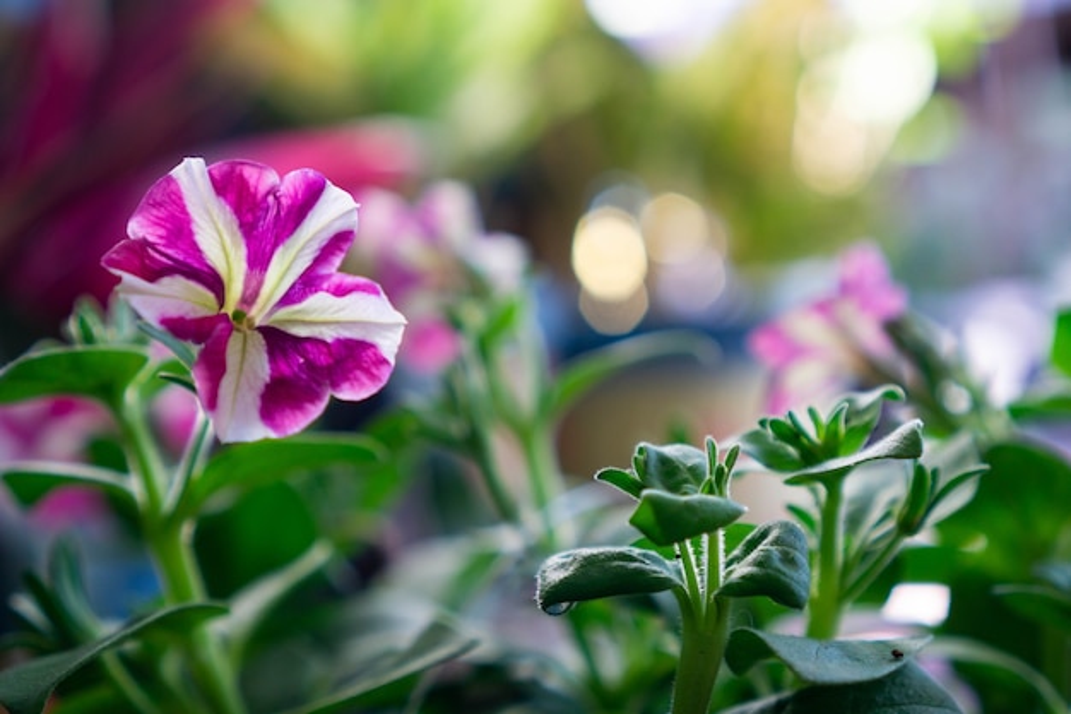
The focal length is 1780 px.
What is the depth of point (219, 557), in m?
0.464
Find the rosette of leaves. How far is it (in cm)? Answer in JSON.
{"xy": [678, 526], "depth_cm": 28.8}
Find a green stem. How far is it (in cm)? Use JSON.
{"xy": [828, 565], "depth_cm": 34.6}
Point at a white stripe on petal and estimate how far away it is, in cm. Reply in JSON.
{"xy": [213, 226], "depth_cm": 32.4}
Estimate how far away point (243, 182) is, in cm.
32.3
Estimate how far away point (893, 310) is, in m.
0.426
